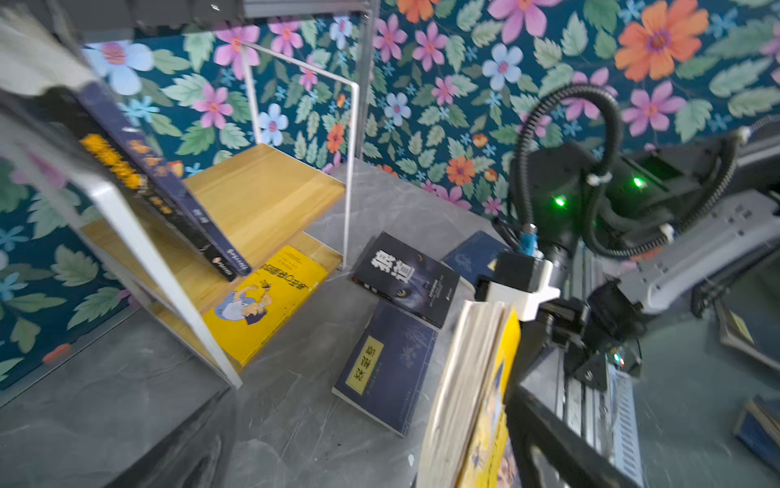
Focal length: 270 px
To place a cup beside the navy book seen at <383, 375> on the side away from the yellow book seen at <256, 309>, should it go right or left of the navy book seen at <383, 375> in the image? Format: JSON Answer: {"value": "right"}
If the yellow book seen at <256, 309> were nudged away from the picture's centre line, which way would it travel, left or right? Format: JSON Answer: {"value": "left"}
